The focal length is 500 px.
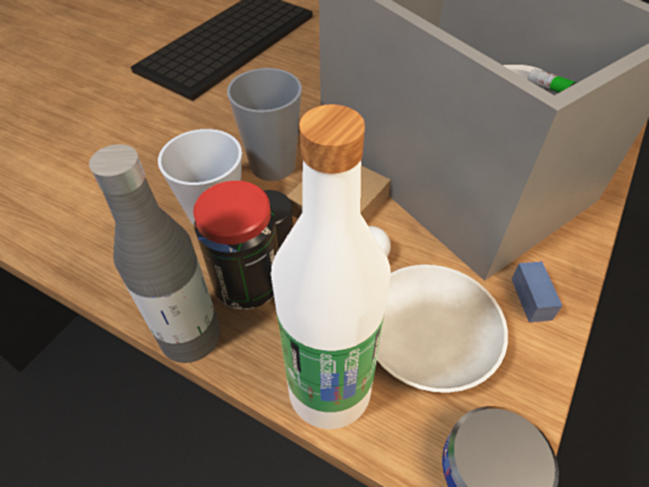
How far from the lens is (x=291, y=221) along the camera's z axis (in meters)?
0.556

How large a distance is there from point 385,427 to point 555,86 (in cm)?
35.6

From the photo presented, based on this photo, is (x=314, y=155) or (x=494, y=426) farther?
(x=494, y=426)

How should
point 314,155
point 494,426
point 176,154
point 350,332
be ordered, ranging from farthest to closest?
point 176,154 > point 494,426 > point 350,332 > point 314,155

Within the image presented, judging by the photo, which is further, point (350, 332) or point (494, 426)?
point (494, 426)

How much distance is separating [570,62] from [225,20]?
22.22 inches

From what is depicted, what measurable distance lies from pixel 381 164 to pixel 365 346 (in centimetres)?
31.1

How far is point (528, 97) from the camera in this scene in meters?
0.385

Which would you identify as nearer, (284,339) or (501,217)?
(284,339)

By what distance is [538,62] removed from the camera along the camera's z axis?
1.895 feet

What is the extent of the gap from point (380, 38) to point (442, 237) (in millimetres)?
222

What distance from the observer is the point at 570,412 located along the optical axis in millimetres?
1409

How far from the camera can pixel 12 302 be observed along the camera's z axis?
1368 mm

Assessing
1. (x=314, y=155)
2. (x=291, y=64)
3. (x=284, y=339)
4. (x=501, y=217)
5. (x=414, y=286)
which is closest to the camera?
(x=314, y=155)

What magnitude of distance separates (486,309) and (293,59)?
20.64 inches

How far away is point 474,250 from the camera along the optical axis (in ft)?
1.743

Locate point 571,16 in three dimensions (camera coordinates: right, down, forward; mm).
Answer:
(255, -234, 522)

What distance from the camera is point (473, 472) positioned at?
388mm

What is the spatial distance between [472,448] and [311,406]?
13.1 centimetres

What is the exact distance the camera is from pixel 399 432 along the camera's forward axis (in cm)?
44.2

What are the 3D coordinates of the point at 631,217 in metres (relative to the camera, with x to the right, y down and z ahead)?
(1.131, -0.095, 1.861)

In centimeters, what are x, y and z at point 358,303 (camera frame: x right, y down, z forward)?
(2.0, 3.6, 29.7)

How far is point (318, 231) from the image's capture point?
0.271m
